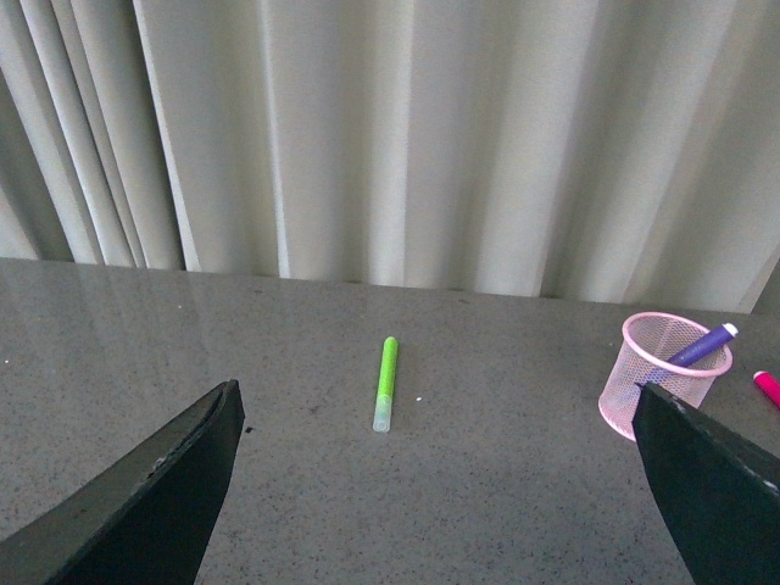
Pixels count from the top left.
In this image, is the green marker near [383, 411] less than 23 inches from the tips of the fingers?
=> Yes.
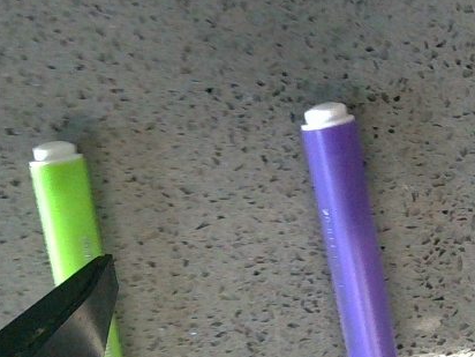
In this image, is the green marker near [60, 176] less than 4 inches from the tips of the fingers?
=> Yes.
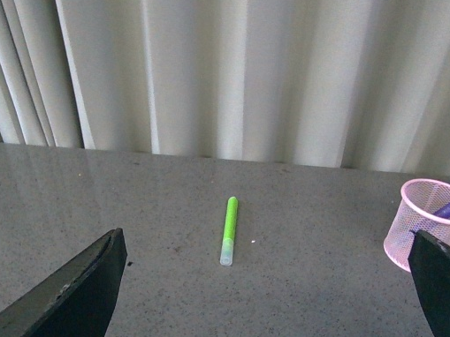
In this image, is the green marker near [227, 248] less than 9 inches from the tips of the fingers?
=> No.
